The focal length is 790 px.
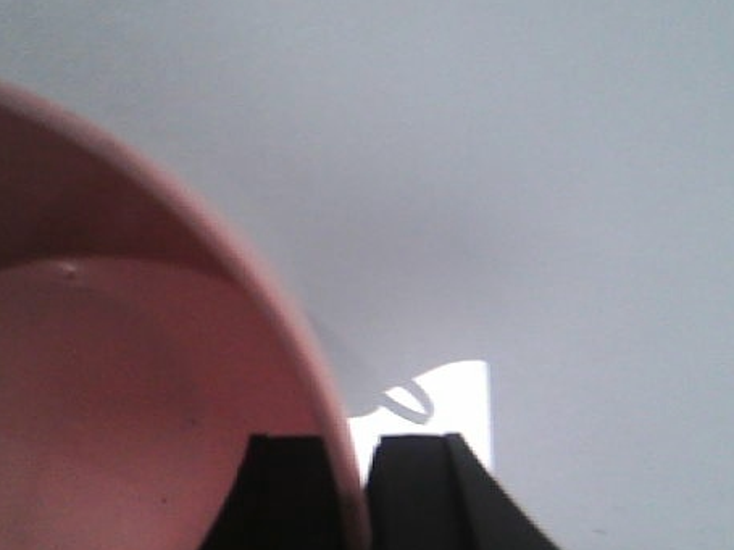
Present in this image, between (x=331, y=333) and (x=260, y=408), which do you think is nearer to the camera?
(x=260, y=408)

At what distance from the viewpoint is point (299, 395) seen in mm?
162

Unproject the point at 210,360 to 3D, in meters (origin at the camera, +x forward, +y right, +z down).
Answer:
(0.158, -0.031, 0.017)

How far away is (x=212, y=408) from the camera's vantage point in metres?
0.158

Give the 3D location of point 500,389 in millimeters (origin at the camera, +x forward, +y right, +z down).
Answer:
(187, 31, 27)

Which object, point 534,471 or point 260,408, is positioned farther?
point 534,471

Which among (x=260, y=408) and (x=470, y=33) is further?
(x=470, y=33)

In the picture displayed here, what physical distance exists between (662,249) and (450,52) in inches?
2.65

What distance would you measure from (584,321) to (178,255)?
0.095 m

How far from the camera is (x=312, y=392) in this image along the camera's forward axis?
17.9 centimetres

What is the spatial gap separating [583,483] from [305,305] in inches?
3.12

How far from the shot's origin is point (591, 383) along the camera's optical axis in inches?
7.47

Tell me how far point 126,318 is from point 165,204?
0.095 feet

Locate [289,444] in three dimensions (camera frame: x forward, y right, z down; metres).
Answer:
(0.107, -0.011, 0.023)

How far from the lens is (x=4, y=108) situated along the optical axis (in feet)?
0.537

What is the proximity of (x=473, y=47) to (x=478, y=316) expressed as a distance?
0.061 metres

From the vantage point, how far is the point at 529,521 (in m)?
0.089

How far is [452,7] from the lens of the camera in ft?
0.581

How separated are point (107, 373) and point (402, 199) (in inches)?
2.90

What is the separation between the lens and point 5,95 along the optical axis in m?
0.162

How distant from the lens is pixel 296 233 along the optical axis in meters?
0.177
